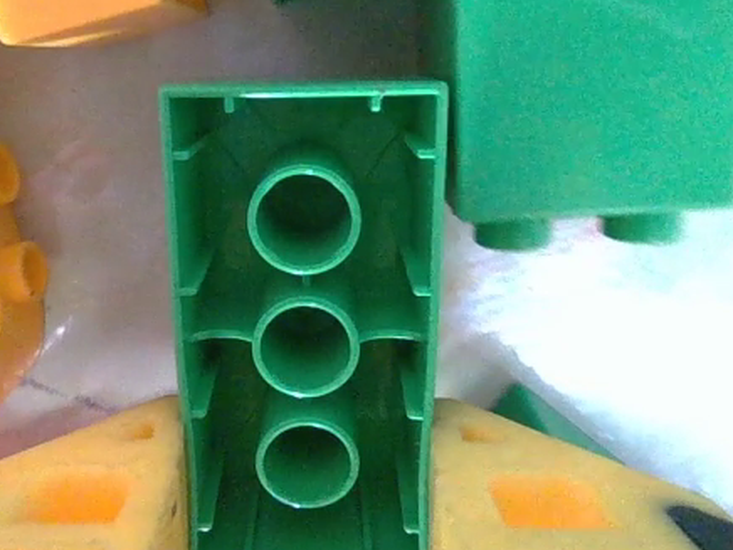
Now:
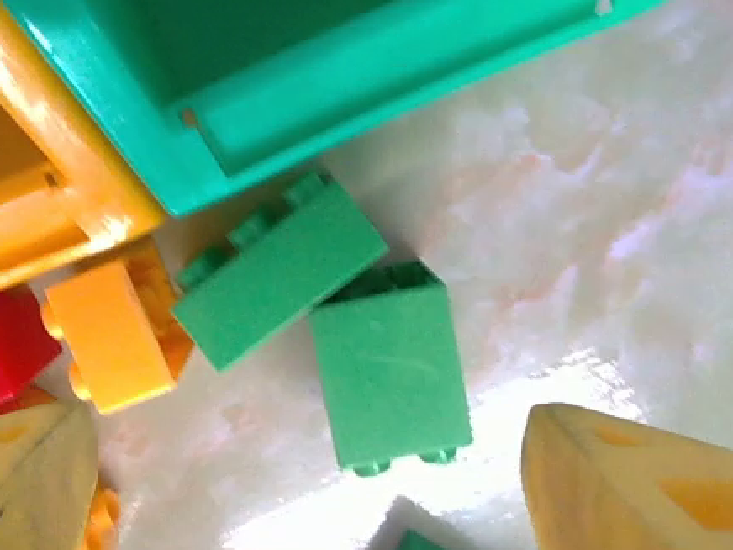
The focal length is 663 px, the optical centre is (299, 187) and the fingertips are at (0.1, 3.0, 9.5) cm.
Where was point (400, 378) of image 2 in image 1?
[620, 48]
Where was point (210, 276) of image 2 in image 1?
out of view
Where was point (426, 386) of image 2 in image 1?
[669, 71]
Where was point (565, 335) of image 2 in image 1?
out of view
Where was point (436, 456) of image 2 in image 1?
[644, 223]
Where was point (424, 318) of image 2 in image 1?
out of view
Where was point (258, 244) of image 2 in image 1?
out of view
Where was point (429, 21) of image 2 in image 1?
out of view
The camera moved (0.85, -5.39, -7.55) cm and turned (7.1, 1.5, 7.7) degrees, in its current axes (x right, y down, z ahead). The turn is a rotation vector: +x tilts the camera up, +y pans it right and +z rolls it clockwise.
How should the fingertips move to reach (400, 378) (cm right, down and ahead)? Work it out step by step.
Same point in image 1: (620, 48)
Lens distortion: small
With the camera's turn undone = (620, 48) rotated by (-7.1, -1.5, -7.7) degrees = (577, 94)
Disparity in y = 94 - 378 = -284 px
Pixels from centre = 94 - 187 = -93 px
Depth = (focal length * move down - pixels from centre * move ahead) / disparity = (663 * (-5.39) - (-93) * (-7.55)) / (-284) = (-3573.57 - 702.15) / (-284) = -4275.72 / (-284) = 15.1 cm
Right of the camera = (x - centre x) * depth / focal length = (400 - 299) * 15.1 / 663 = 2.3 cm
Down from the camera = (y - centre y) * depth / focal length = (378 - 187) * 15.1 / 663 = 4.4 cm
From the fingertips = (right, down, depth) - fingertips = (2.3, 4.4, 15.1) - (0.1, 3.0, 9.5) = (2.2, 1.4, 5.6) cm
Between the fingers? no
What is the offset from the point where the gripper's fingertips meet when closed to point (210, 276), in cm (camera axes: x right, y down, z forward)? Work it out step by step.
Same point in image 1: out of view, so can't triangulate
Estimated depth ≈ 14.8 cm
Right of the camera = (x - centre x) * depth / focal length = (210 - 299) * 14.8 / 663 = -2.0 cm
Down from the camera = (y - centre y) * depth / focal length = (276 - 187) * 14.8 / 663 = 2.0 cm
From the fingertips = (right, down, depth) - fingertips = (-2.0, 2.0, 14.8) - (0.1, 3.0, 9.5) = (-2.1, -1.0, 5.3) cm
Between the fingers? no
